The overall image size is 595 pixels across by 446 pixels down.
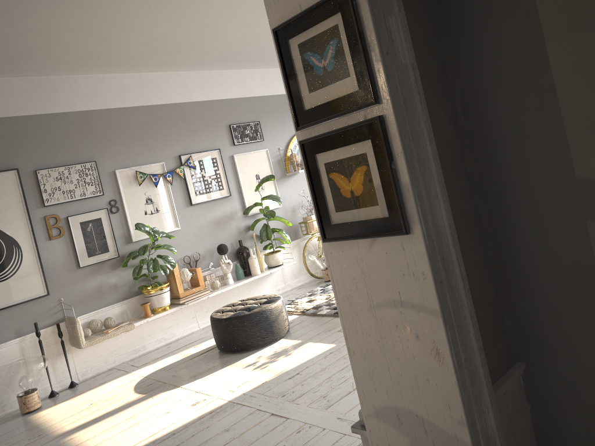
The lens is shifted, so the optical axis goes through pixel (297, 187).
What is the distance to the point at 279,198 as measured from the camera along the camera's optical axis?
6.52 meters

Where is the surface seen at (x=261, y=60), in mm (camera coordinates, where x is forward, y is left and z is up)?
(6632, 461, 1642)

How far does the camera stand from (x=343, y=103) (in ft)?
5.24

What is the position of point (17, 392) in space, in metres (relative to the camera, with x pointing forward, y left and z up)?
(4.32, 2.35, -1.72)

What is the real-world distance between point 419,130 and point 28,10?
127 inches

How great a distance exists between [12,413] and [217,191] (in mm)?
3042

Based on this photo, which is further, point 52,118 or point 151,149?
point 151,149

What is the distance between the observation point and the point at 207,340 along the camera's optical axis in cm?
531

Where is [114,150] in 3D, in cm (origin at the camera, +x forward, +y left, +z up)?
(552, 197, 41)

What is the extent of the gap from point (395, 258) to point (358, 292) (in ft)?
0.72

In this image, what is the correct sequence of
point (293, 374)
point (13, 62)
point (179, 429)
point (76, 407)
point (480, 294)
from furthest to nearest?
point (13, 62)
point (76, 407)
point (293, 374)
point (179, 429)
point (480, 294)

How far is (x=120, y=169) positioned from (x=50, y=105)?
0.93 meters

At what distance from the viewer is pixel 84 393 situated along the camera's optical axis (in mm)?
4560

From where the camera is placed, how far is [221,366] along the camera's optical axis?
4388 millimetres

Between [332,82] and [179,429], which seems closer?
[332,82]

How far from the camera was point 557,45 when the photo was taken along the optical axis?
1.54m

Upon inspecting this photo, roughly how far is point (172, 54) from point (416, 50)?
13.9 ft

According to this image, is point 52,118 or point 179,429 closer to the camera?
point 179,429

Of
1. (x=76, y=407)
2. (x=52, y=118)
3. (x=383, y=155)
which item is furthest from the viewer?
(x=52, y=118)

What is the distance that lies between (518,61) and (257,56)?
16.5 ft

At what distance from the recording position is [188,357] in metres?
4.88

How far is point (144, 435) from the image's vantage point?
338 cm

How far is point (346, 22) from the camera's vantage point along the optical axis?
153 centimetres
